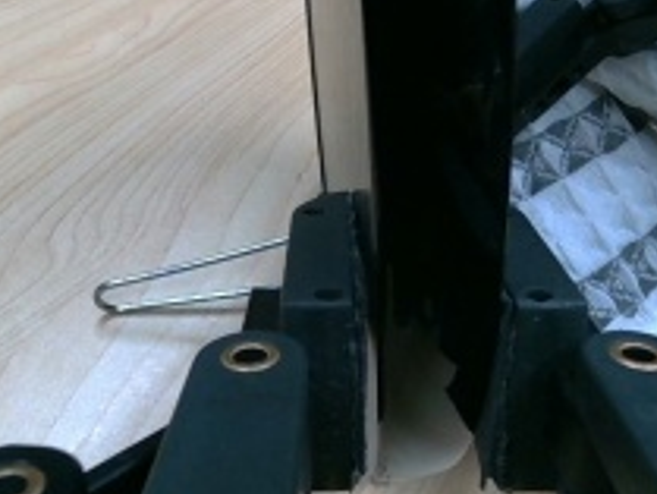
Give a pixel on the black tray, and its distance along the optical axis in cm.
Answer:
[429,133], 7.1 cm

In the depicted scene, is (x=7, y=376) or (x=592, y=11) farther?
(x=7, y=376)

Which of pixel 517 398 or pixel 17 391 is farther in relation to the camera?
pixel 17 391

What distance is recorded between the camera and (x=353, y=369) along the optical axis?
0.268 feet

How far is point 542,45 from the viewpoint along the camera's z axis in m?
0.14

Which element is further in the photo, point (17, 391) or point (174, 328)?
point (174, 328)

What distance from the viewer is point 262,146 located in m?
0.28

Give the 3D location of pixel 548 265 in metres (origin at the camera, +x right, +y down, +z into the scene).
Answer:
(0.029, 0.003, 0.090)

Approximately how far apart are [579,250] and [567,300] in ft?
0.27

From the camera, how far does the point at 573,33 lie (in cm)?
14.1

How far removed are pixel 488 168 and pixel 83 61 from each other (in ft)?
0.88

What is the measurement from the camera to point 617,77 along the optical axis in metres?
0.16

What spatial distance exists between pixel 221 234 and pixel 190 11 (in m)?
0.15

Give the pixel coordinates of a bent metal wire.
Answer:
[168, 281]

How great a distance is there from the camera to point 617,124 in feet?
0.54

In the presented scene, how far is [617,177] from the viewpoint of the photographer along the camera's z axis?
16.2 cm

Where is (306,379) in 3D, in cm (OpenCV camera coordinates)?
(-0.2, 1.4, 7.2)

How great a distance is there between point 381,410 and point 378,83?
42 millimetres

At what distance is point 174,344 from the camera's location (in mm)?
206
